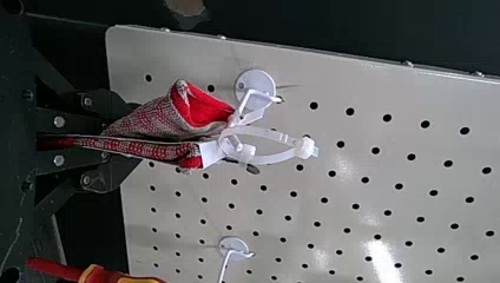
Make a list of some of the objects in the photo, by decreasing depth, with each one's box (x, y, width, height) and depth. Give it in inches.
1. white wall hook: [218, 237, 38, 46], 10.9 in
2. white metal pegboard: [106, 27, 394, 256], 8.6 in
3. white wall hook: [235, 70, 47, 41], 8.1 in

